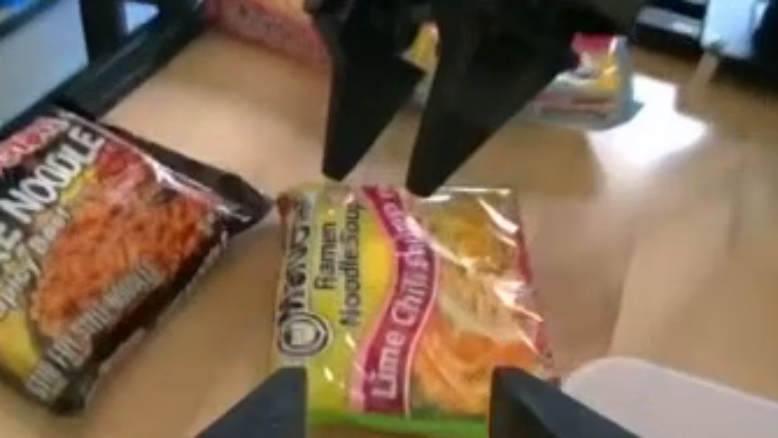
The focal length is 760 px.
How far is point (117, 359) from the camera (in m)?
0.304
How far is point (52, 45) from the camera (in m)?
2.065
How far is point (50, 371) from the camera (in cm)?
27.1
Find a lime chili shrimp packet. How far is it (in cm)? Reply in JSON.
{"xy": [406, 306], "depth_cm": 29.0}
